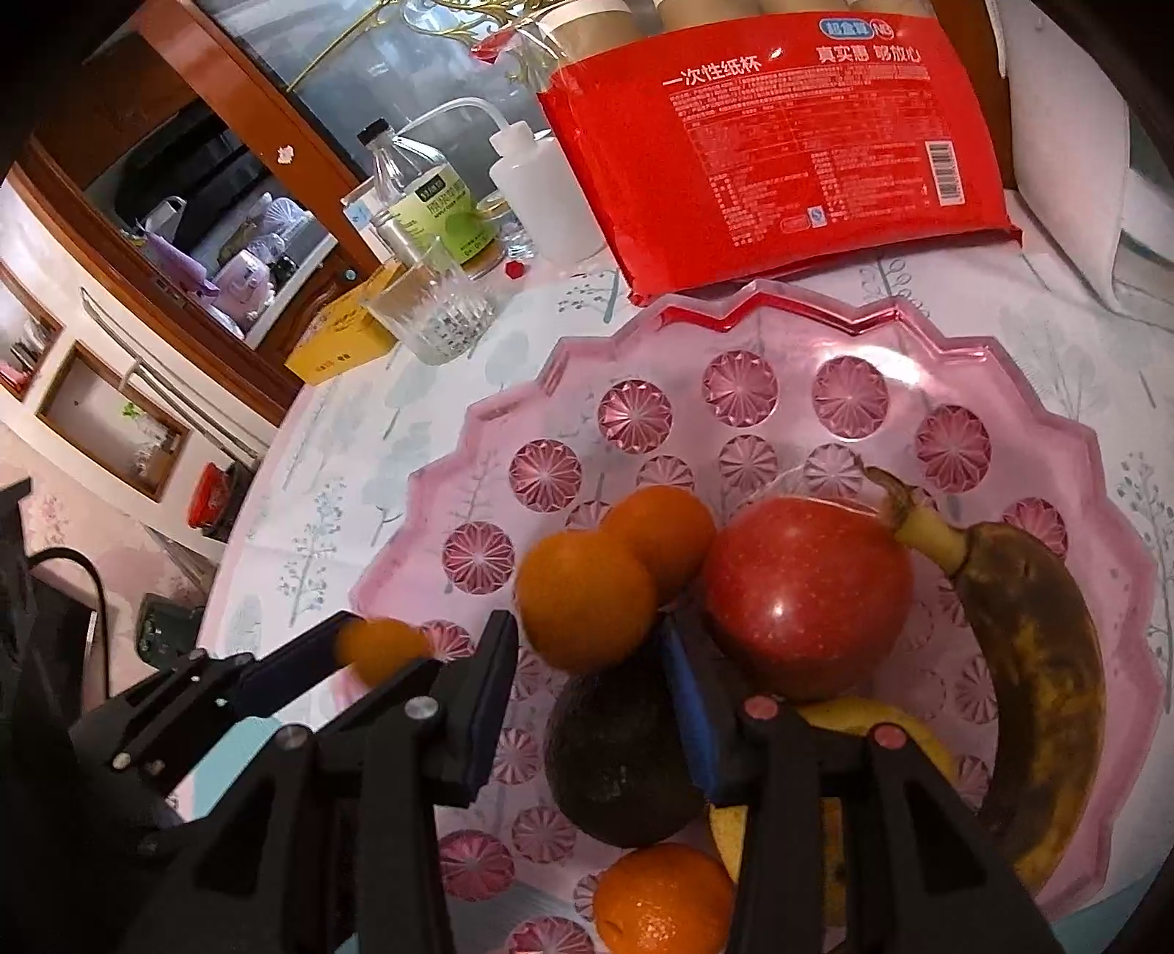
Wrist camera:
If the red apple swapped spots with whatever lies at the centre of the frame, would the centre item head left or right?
right
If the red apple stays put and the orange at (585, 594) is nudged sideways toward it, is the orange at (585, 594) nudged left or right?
right
